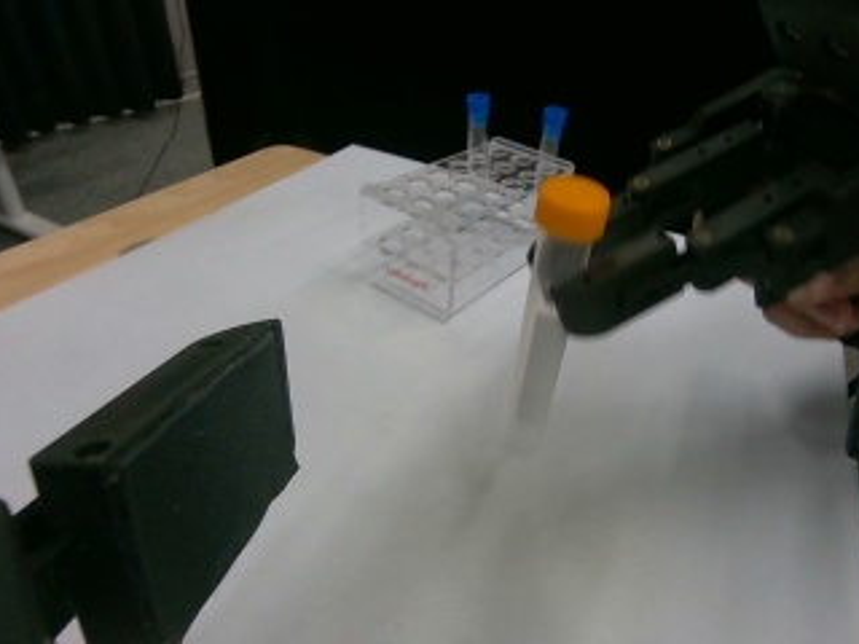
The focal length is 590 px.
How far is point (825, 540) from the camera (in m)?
0.29
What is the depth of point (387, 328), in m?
0.38
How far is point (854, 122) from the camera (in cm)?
18.0
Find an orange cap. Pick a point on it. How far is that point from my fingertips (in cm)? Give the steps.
Where the fingertips would meet: at (564, 361), depth ~ 11.4 cm
Orange cap: at (573, 207), depth ~ 16.5 cm
Ahead = object depth - fingertip depth = 16.5 - 11.4 = 5.1 cm
Right of the fingertips ~ 0.7 cm
Down from the fingertips ~ -4.0 cm
Total distance = sqrt(ahead**2 + right**2 + down**2) = sqrt(5.1**2 + 0.7**2 + (-4.0)**2) = 6.5 cm
